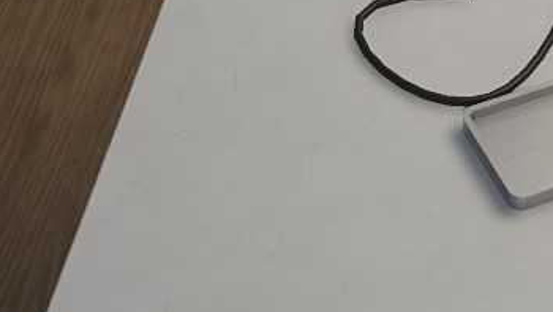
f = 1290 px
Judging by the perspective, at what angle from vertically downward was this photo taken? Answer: 40 degrees
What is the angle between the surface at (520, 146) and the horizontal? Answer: 0 degrees
